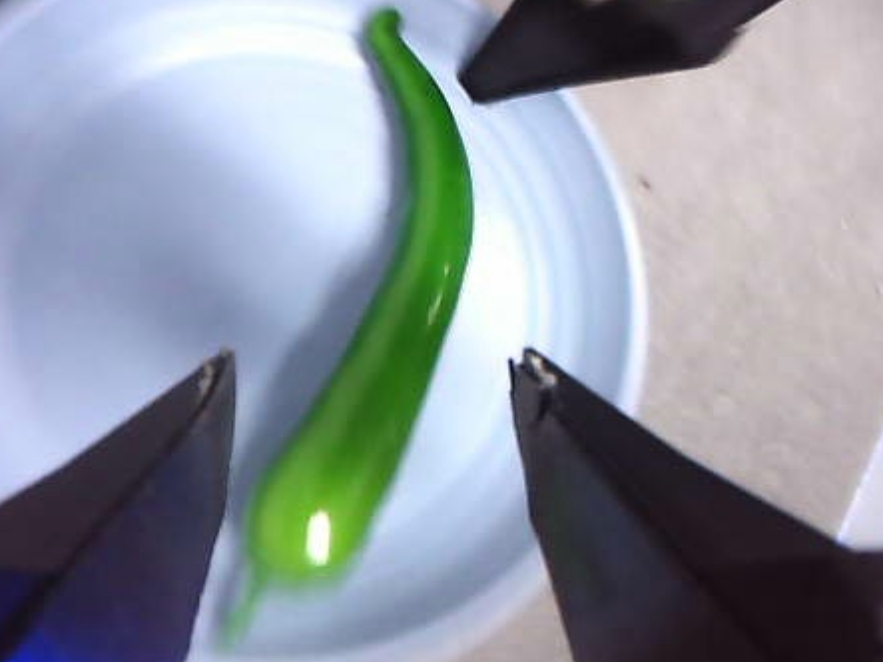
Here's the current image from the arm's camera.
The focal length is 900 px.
Q: how far ahead along the gripper direction is the pepper at (393, 318)
Reply in plain English.
A: 0.116 m from the fingertips.
Q: How far do the fingertips need to slide left or right to match up with the pepper at (393, 318)? Reply in plain English.
A: 0.005 m right or so.
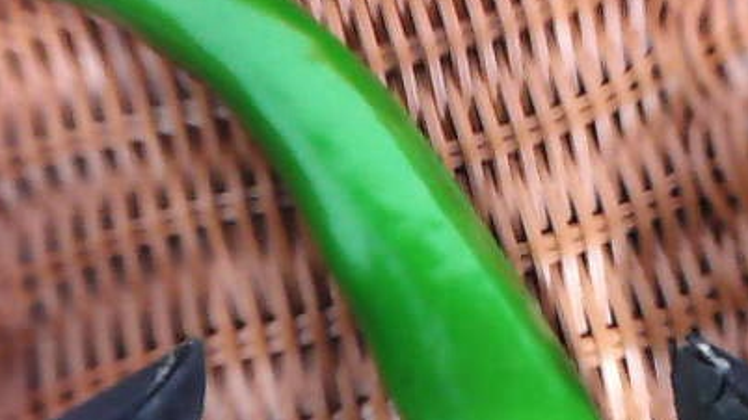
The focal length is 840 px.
Q: how far ahead along the gripper direction is the pepper at (373, 223)
Reply in plain English.
A: 0.006 m from the fingertips.
Q: How far do the fingertips need to slide left or right to match up with the pepper at (373, 223)? Reply in plain English.
A: 0.011 m left or so.
